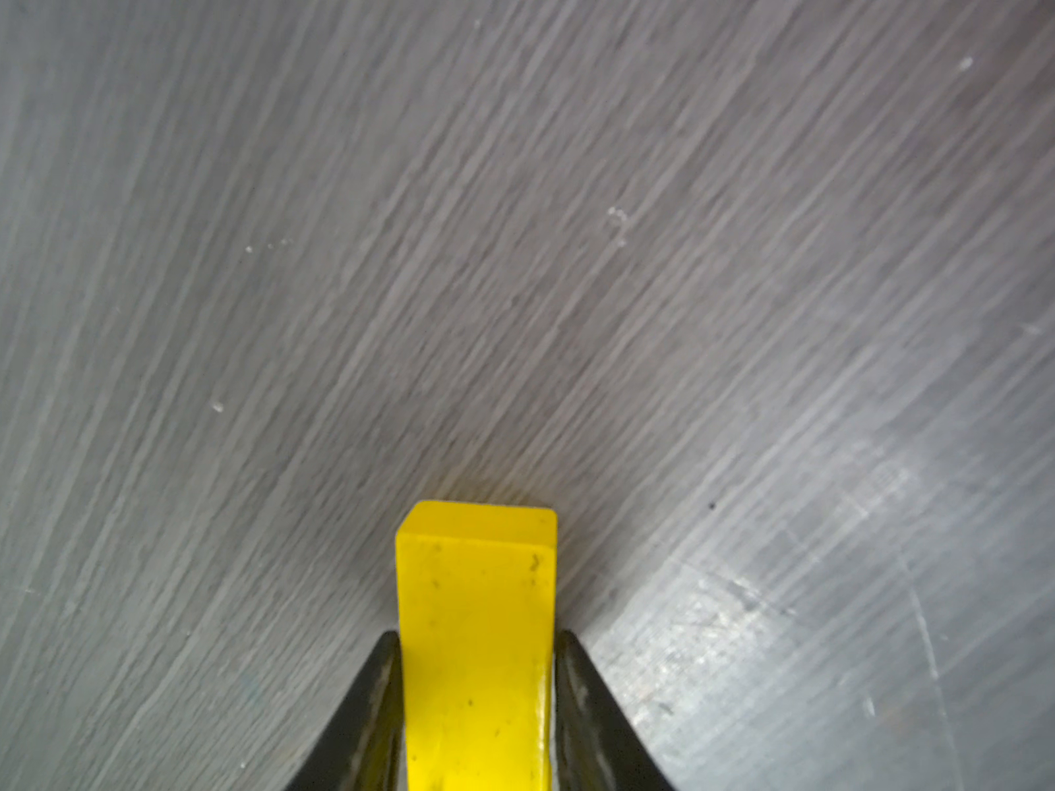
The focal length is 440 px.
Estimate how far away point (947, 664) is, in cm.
8.6
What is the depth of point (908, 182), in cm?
7.2
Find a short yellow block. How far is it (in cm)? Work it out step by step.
Pixel: (475, 556)
Edge pixels: (401, 645), (552, 645)
Apparent span = 552 - 401 = 151 px
Physical span: about 2.9 cm
Distance from the camera = focal length * physical span / apparent span = 440 * 2.9 / 151 = 8.5 cm
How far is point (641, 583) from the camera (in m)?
0.094
